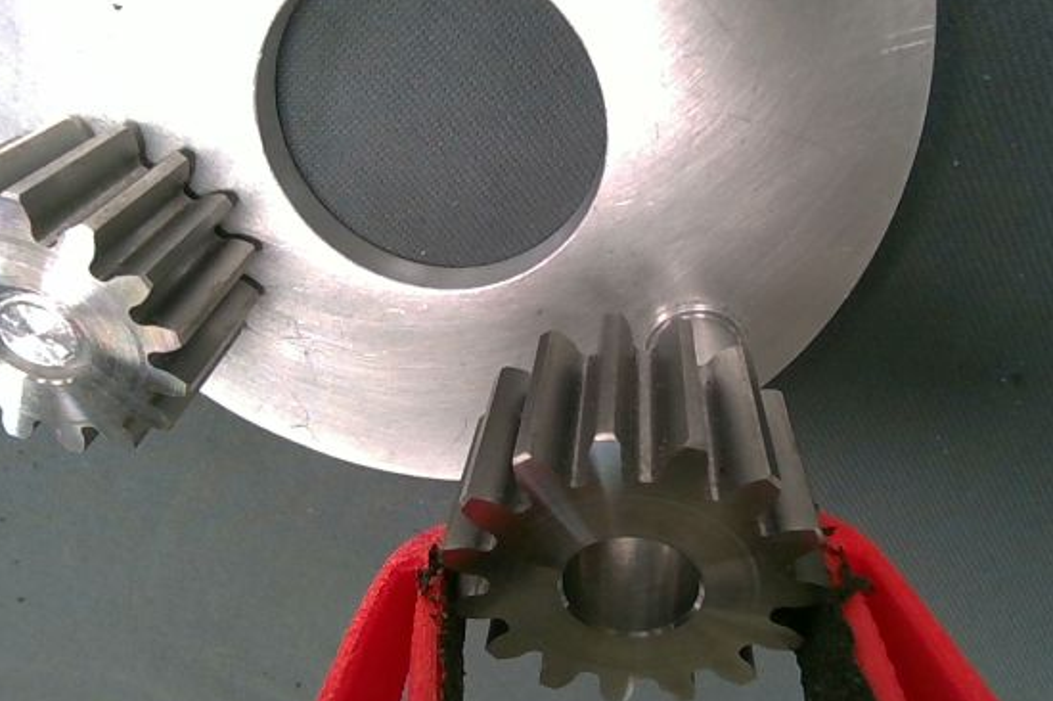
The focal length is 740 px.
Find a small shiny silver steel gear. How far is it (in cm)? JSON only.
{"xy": [98, 292], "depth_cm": 8.9}
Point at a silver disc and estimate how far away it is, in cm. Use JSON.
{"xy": [753, 25], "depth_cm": 9.5}
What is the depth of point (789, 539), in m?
0.074
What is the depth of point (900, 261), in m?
0.119
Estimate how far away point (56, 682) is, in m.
0.208
